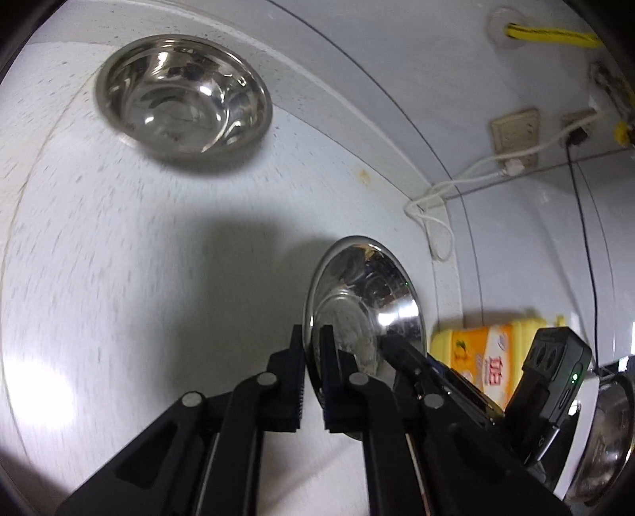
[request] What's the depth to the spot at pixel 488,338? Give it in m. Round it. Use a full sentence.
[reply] The estimated depth of the spot at pixel 488,338 from the camera is 0.29 m.
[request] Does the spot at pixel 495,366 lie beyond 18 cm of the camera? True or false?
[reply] true
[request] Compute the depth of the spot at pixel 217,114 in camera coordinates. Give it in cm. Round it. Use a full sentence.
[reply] The depth of the spot at pixel 217,114 is 16 cm.
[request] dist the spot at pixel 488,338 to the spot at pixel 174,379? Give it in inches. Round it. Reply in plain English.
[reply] Straight-line distance, the spot at pixel 488,338 to the spot at pixel 174,379: 16 in.
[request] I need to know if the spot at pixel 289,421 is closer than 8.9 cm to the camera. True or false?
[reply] true
